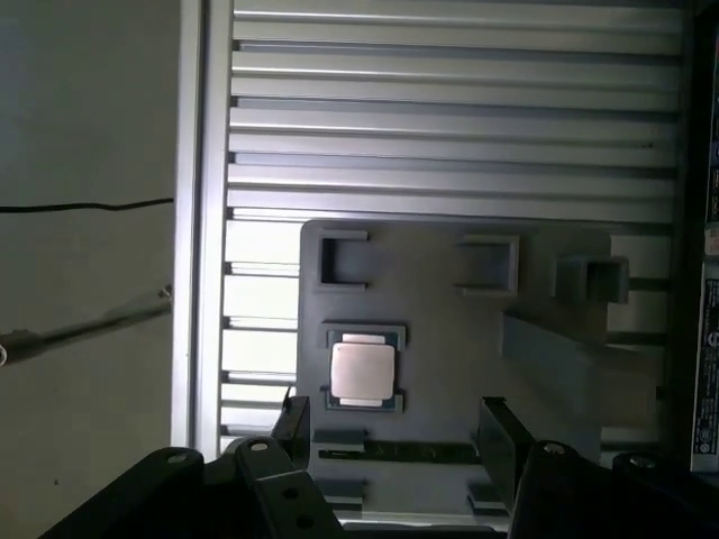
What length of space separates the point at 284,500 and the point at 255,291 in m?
0.245

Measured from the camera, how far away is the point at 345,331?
11.90 inches

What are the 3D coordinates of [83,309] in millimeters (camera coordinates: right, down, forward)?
(-726, 90, 1154)

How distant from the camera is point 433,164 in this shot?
31.5 centimetres

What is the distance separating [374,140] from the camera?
315 mm

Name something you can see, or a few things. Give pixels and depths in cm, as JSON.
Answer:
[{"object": "cpu", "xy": [362, 372], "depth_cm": 29.9}, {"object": "grey tray", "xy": [449, 304], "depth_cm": 31.1}]

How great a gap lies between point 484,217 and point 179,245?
0.722 ft

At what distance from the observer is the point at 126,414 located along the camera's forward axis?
1160 mm

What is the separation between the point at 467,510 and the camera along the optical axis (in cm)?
31.3

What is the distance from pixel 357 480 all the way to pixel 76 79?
1.286 meters

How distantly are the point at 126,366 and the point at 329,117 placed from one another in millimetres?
1086

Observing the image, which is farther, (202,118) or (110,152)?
(110,152)

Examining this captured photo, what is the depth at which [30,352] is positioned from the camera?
1.460 feet

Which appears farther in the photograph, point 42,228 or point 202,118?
point 42,228

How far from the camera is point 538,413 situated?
0.314m

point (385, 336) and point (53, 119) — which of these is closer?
point (385, 336)

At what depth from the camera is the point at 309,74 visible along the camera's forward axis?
315mm

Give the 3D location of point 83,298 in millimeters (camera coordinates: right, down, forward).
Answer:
(-726, 61, 1154)
